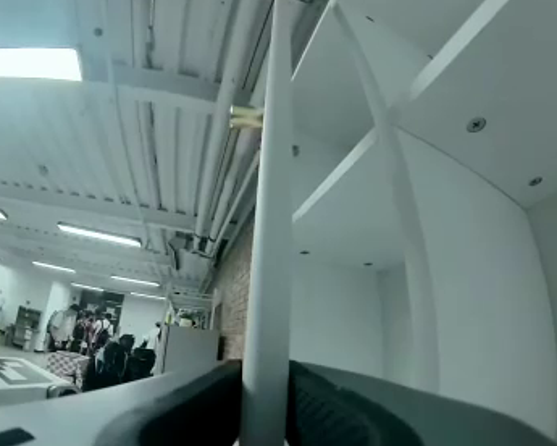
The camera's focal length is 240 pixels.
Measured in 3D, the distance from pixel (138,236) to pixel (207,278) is 1.26 m.
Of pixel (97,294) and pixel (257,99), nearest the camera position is pixel (257,99).
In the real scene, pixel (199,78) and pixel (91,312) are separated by 4.08 m, point to point.
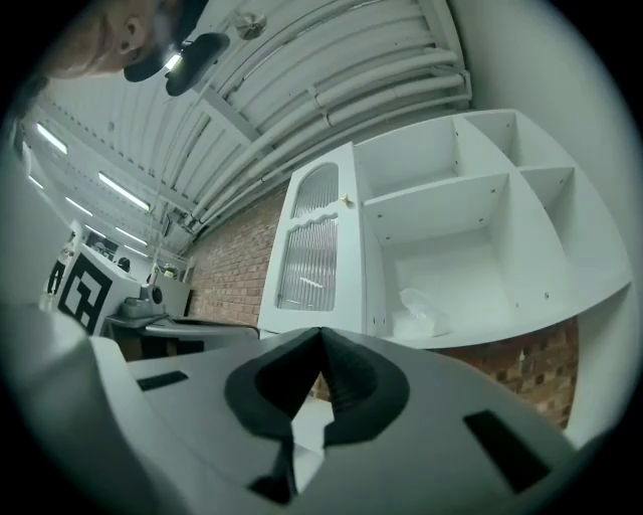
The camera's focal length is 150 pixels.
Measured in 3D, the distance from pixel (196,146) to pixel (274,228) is 1.55 m.
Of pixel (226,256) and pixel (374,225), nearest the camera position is pixel (374,225).
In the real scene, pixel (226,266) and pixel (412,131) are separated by 1.61 m, point to point.
